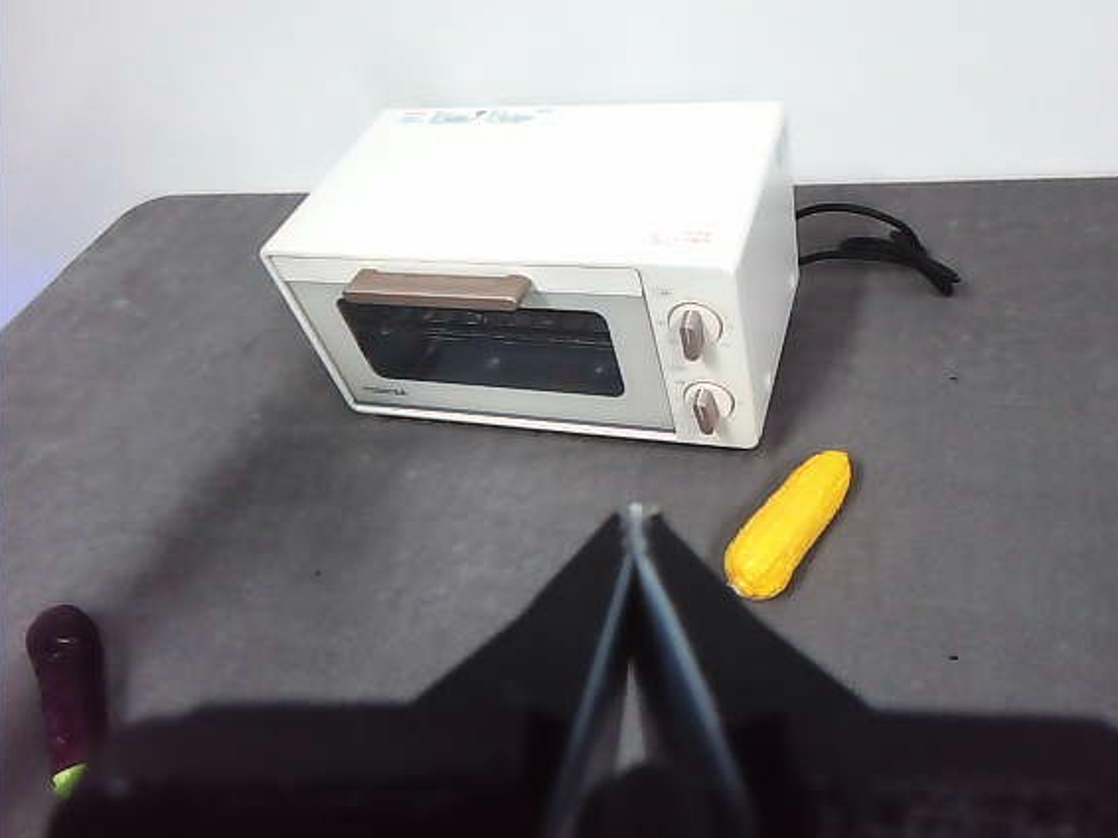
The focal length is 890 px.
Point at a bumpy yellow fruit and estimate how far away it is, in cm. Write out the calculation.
Location: (777, 536)
Endpoints: (764, 504), (815, 538)
Size in pixels = √((815 − 764)² + (538 − 504)²) = 61 px
Real size ≈ 4.1 cm
Distance = focal length × real size / size in pixels = 890 × 4.1 / 61 = 59.8 cm
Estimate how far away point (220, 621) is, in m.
0.67
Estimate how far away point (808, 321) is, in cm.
79.9
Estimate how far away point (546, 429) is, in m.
0.75
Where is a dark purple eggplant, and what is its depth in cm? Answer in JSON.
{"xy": [62, 639], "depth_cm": 62.9}
